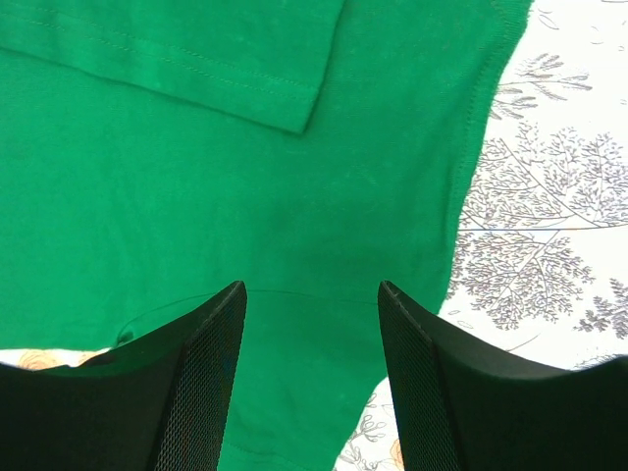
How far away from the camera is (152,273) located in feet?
0.731

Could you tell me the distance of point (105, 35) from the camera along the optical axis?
7.06 inches

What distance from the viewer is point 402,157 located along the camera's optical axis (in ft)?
0.601

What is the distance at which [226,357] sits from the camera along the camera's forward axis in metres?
0.117

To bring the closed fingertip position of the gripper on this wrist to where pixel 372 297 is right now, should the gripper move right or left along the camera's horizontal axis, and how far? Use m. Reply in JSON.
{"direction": "right", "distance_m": 0.033}

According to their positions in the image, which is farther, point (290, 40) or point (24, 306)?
point (24, 306)

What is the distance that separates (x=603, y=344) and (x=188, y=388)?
21.8 cm

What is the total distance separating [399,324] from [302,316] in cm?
11.3

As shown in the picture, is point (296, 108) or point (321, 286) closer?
point (296, 108)

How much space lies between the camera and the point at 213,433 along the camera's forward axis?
0.341 feet

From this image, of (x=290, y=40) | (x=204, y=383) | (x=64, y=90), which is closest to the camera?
(x=204, y=383)

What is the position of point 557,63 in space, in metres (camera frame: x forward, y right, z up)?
(0.164, 0.105, 0.076)

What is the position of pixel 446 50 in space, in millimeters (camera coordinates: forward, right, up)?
(166, 58, 82)

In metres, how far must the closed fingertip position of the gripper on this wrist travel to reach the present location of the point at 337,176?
0.067

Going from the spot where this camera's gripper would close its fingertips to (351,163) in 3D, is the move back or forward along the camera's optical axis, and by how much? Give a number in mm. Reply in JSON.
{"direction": "forward", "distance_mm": 38}

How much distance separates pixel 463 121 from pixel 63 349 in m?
0.278

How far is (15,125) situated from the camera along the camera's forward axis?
0.204 metres

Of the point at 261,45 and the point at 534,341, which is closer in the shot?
the point at 261,45

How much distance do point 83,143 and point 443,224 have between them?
0.628 feet

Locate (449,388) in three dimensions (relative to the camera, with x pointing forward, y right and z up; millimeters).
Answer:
(70, 25, -27)

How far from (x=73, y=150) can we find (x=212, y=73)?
0.091 meters

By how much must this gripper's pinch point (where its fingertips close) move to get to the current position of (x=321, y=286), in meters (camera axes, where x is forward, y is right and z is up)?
(0.061, 0.005, -0.006)

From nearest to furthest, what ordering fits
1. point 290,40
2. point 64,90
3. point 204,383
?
point 204,383 < point 290,40 < point 64,90

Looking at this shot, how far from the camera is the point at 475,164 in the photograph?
0.596 feet

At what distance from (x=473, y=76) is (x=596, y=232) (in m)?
0.097

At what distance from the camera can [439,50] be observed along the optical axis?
0.166 metres

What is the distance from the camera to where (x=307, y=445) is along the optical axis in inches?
9.69
